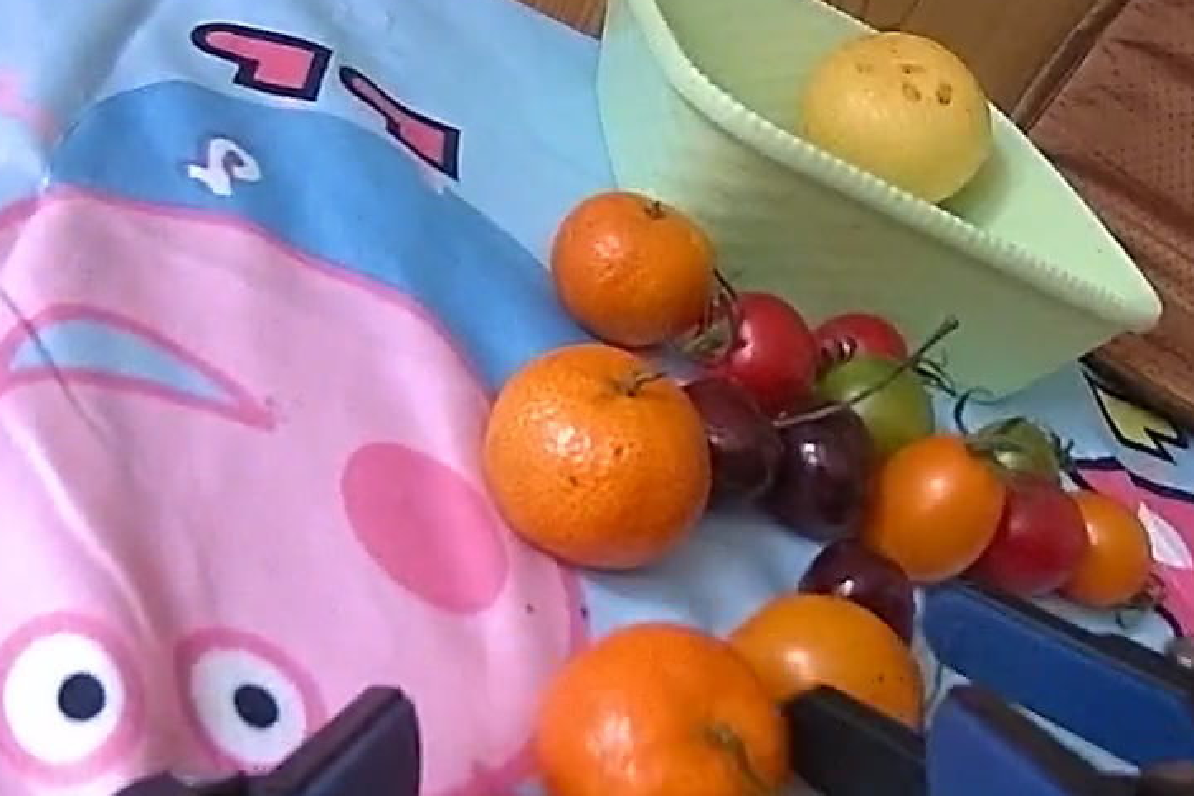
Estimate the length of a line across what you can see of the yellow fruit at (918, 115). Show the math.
Real size ≈ 6.5 cm
Opposite edges: (818, 65), (988, 150)
Apparent size = √((988 - 818)² + (150 - 65)²) = 190 px
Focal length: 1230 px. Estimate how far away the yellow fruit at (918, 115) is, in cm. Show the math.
Distance from the camera = focal length × real size / apparent size = 1230 × 6.5 / 190 = 42.1 cm
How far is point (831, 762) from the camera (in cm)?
19.2
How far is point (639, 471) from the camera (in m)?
0.209
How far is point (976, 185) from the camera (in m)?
0.441
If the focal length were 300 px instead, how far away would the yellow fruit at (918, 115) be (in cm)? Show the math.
Distance from the camera = focal length × real size / apparent size = 300 × 6.5 / 190 = 10.3 cm
